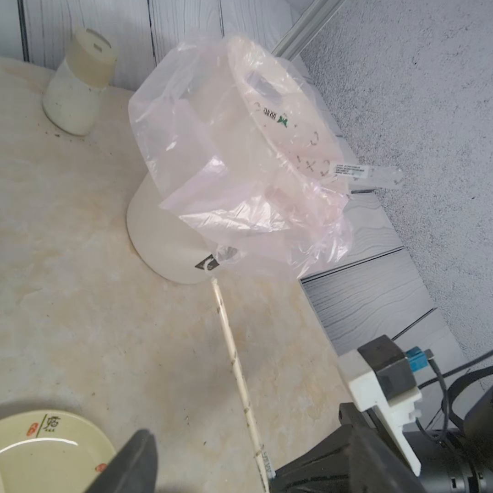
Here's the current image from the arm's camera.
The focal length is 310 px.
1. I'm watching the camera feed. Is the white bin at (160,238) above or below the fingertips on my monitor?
above
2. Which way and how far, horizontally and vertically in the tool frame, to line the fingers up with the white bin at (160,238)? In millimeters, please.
104 millimeters left / 57 millimeters down
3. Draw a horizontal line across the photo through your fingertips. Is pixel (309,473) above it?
no
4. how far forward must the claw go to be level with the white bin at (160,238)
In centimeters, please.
around 28.8 centimeters
